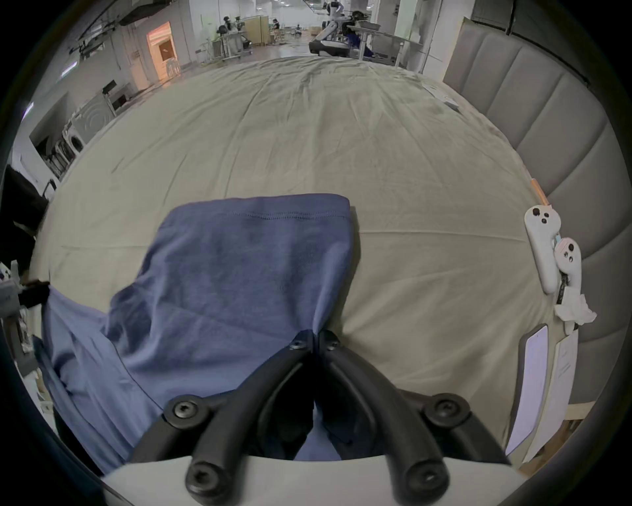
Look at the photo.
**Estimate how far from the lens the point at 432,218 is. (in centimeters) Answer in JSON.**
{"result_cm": 13.9}

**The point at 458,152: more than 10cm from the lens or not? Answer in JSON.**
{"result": true}

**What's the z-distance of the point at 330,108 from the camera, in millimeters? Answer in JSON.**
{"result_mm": 207}

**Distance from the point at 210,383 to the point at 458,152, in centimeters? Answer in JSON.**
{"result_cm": 36.1}

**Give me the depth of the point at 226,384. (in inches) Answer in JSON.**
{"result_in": 3.4}

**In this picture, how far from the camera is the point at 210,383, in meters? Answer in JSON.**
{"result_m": 0.085}

